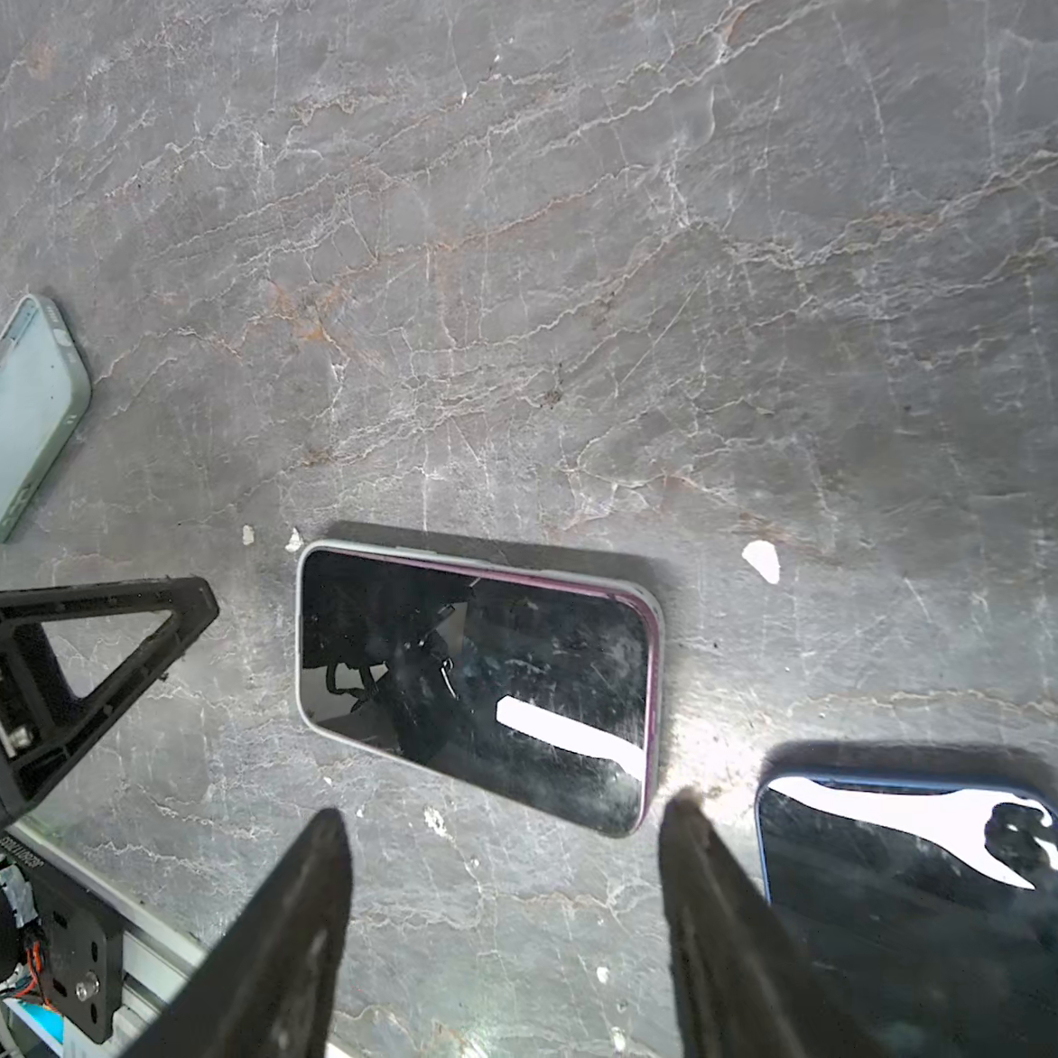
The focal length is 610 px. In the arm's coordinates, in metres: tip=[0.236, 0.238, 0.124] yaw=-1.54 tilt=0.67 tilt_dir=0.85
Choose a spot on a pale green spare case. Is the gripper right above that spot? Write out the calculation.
Pale green spare case: pixel (19, 420)
Spot straight below the gripper: (679, 653)
Offset right in the picture ≈ -0.391 m
Offset up in the picture ≈ 0.086 m
Picture right, in the arm's axes = (cos(yaw), sin(yaw)) = (cos(-1.54), sin(-1.54)) = (0.031, -1.000)
Picture up, in the arm's axes = (-sin(yaw), cos(yaw)) = (1.000, 0.031)
Move = offset right * picture right + offset up * picture up = -0.391 * (0.031, -1.000) + 0.086 * (1.000, 0.031) = (0.074, 0.394) m
Target = tip + move = (0.236, 0.238) + (0.074, 0.394) = (0.310, 0.632) m
Distance to move = sqrt(0.074^2 + 0.394^2) = 0.401 m
Lined up (within 0.02 m)? 0.401 >= 0.02, so no
